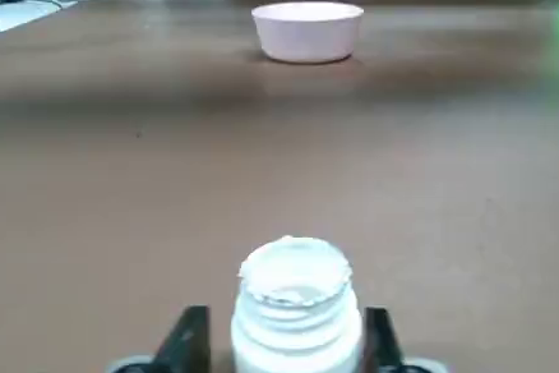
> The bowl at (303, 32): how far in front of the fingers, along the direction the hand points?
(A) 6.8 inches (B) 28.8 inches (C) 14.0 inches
C
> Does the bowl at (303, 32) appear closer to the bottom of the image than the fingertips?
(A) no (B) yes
A
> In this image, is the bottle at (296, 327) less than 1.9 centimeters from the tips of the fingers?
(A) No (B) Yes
A
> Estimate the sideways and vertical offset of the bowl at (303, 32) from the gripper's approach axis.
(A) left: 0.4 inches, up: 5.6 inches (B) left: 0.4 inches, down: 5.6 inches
A
